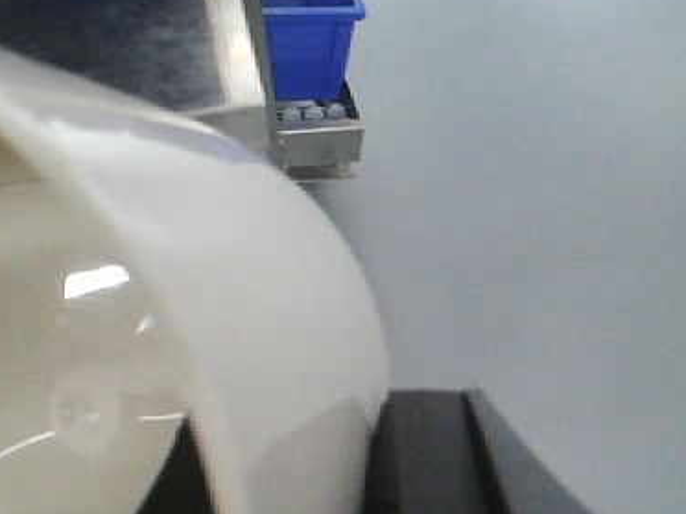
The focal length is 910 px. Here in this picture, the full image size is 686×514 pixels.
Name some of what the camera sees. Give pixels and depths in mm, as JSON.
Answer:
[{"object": "white bin", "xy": [24, 332], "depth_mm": 167}, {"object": "grey floor", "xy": [631, 128], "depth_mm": 1615}]

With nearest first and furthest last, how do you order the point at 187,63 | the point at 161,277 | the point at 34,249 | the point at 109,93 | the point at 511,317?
the point at 161,277 < the point at 109,93 < the point at 34,249 < the point at 187,63 < the point at 511,317

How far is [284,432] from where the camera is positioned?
0.297ft

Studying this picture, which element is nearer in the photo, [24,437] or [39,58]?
[24,437]

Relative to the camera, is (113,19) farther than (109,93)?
Yes

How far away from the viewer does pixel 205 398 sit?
0.258 feet

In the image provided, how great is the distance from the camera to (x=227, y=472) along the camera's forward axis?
0.079 m

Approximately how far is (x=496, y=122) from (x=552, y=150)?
0.380 feet

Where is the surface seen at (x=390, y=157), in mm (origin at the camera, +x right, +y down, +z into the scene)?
(81, -174, 1573)

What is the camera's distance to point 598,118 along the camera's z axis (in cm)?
163.0

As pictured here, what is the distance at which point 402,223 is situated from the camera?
146.6 centimetres

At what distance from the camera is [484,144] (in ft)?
5.217

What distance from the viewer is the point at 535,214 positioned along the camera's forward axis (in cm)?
148.1

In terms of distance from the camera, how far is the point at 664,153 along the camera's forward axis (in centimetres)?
156.9

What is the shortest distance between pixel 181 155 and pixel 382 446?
0.138ft

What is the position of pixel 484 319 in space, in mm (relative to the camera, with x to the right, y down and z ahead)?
(206, 92, 1346)

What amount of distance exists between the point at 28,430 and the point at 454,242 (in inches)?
50.82

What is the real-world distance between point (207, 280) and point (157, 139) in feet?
0.085
